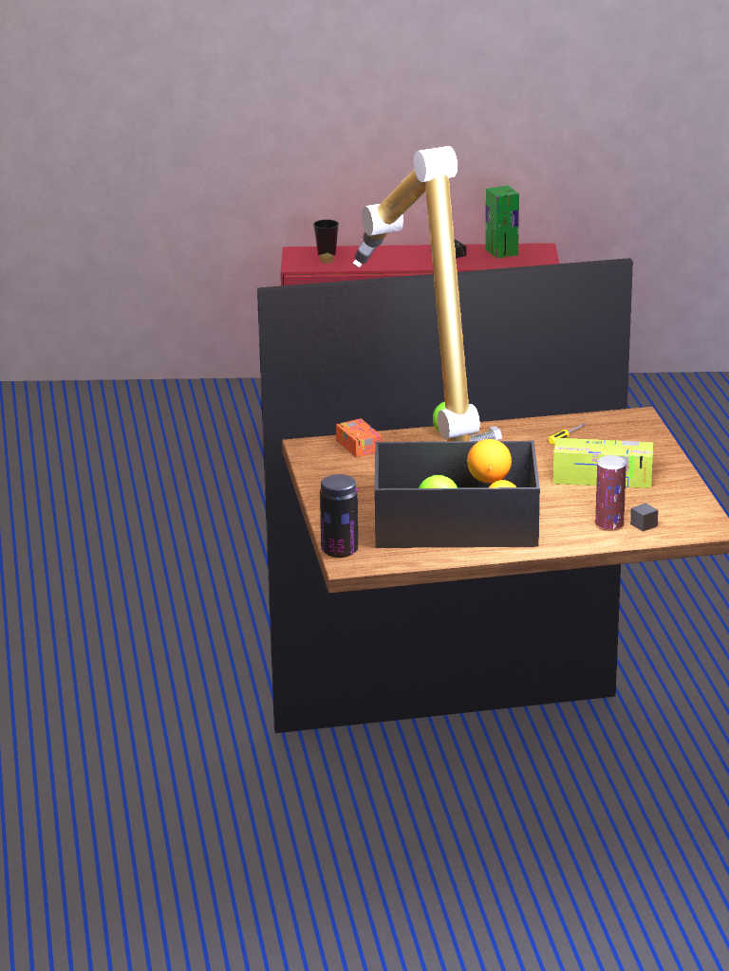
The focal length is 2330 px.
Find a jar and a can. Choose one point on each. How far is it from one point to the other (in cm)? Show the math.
Jar: at (339, 516), depth ≈ 420.1 cm
Can: at (610, 492), depth ≈ 428.4 cm
Offset in the image plane ≈ 50.1 cm
Depth offset = 428.4 − 420.1 = 8.3 cm
Straight-line distance = √(offset in the image plane² + depth offset²) = √(50.1² + 8.3²) = 50.8 cm
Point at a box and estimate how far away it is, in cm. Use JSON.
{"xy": [586, 457], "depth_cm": 446.3}
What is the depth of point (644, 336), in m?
6.949
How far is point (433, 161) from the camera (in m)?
4.297
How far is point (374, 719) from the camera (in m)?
5.295
